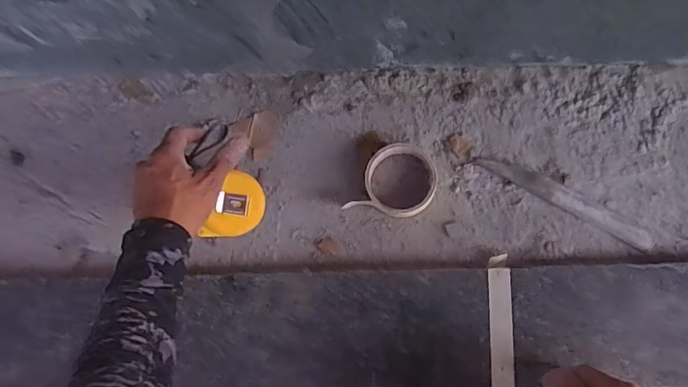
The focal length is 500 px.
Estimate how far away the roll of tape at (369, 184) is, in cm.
58.5
